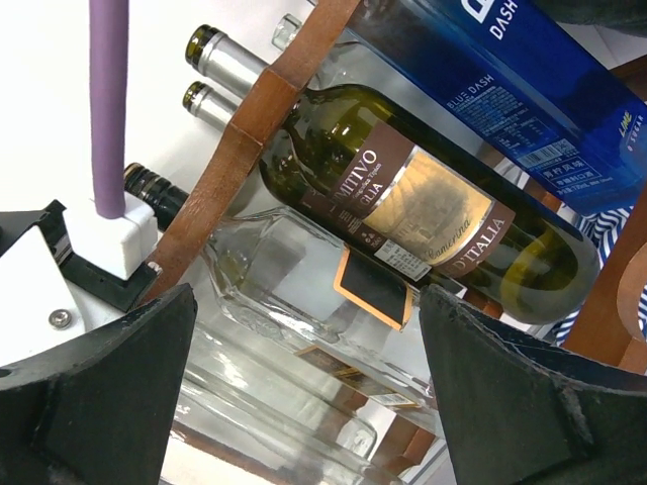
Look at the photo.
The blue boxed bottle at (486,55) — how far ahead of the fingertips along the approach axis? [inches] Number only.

6.5

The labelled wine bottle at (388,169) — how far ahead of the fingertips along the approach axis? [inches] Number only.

4.5

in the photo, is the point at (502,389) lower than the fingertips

yes

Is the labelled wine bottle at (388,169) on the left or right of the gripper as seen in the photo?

right

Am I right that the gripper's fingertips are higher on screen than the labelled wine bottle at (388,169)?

no

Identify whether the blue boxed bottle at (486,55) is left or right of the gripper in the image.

right

